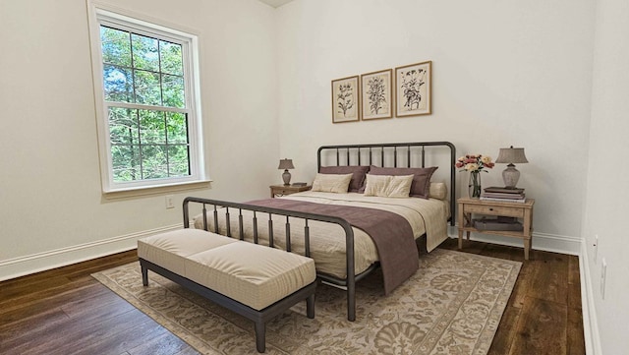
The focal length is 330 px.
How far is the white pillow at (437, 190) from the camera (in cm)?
350.4
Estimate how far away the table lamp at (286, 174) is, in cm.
469.9
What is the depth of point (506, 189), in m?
3.089
